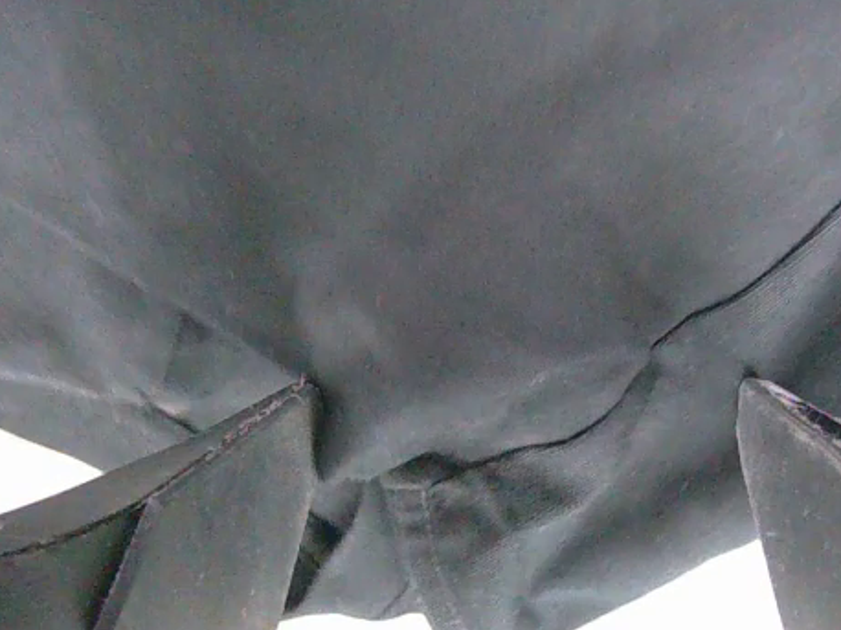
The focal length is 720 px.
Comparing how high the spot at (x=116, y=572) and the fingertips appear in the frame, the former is lower.
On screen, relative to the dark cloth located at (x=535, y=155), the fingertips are lower.
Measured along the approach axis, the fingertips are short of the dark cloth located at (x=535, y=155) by 16 mm.
